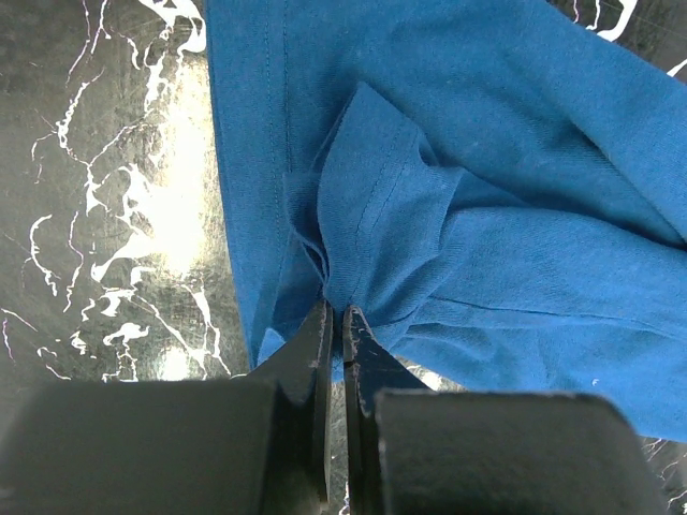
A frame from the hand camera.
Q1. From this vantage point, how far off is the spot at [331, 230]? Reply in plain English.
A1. I'd say 0.148 m.

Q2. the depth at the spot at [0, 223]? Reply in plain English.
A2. It's roughly 0.171 m from the lens.

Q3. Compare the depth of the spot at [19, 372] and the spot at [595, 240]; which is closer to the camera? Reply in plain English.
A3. The spot at [595, 240] is nearer.

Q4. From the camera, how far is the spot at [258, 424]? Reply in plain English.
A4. Close to 0.044 m.

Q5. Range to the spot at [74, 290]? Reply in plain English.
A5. It's about 0.189 m away.

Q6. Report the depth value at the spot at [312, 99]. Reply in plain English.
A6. Approximately 0.156 m.

